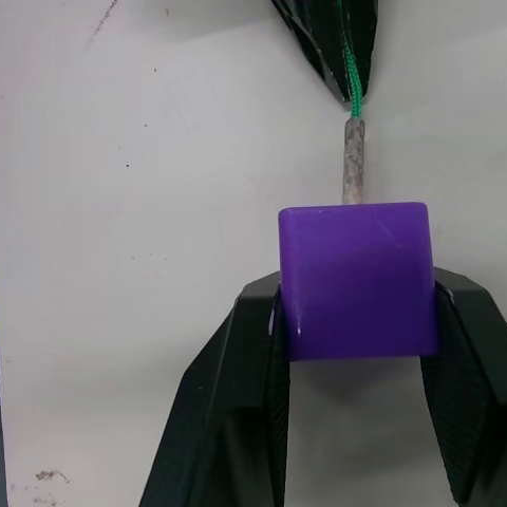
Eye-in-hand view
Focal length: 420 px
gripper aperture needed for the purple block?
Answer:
29 mm
